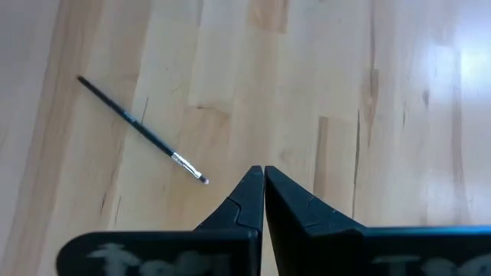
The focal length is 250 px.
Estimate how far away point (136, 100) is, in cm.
22.5
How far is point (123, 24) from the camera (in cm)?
23.1
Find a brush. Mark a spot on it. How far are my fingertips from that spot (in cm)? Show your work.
Where the fingertips would meet: at (268, 178), depth: about 10.9 cm
Brush: at (138, 126), depth: about 22.2 cm
Forward = object depth - fingertip depth = 22.2 - 10.9 = 11.3 cm
Right of the fingertips: about -10.4 cm
Down from the fingertips: about -2.7 cm
Distance = sqrt(forward^2 + right^2 + down^2) = sqrt(11.3^2 + (-10.4)^2 + (-2.7)^2) = 15.6 cm
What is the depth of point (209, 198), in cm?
22.5
